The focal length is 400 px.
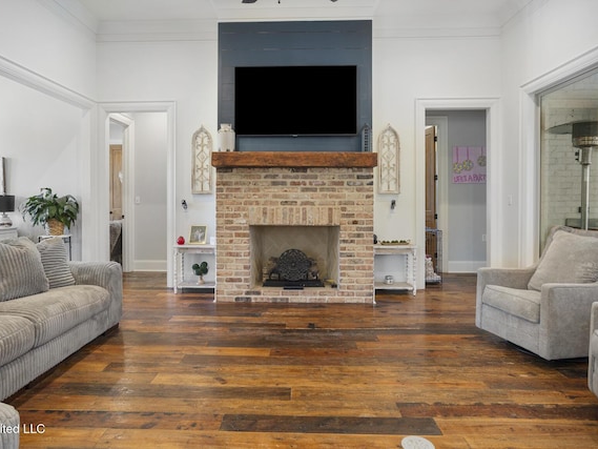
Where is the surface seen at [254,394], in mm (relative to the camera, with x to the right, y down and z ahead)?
(-236, 905, 2137)

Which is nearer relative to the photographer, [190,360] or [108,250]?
[190,360]

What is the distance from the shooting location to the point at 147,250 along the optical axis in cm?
626

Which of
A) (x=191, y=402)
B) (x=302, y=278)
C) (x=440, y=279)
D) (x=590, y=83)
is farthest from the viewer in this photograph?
(x=440, y=279)

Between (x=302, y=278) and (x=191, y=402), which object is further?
(x=302, y=278)

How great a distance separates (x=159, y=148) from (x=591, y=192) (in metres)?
5.48

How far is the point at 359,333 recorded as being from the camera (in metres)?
3.20

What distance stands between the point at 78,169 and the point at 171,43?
74.8 inches

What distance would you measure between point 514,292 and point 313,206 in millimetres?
2074

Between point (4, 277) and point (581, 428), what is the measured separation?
3.23 metres

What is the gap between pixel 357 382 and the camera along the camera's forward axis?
231cm

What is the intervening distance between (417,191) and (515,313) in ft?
7.72

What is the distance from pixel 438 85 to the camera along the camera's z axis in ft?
15.9

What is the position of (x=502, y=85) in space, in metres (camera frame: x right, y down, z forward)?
(2.39, -1.63, 4.80)

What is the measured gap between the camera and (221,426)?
1.83 meters

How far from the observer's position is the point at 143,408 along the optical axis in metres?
1.99

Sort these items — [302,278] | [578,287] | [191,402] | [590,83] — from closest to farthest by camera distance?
[191,402]
[578,287]
[590,83]
[302,278]

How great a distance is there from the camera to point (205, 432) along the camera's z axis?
1.78m

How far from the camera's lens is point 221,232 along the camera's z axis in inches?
169

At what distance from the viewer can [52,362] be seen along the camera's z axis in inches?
91.7

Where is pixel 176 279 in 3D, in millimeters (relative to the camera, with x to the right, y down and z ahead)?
(-1434, 637, 4657)

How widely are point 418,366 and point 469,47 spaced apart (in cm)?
397

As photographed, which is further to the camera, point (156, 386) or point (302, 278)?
point (302, 278)
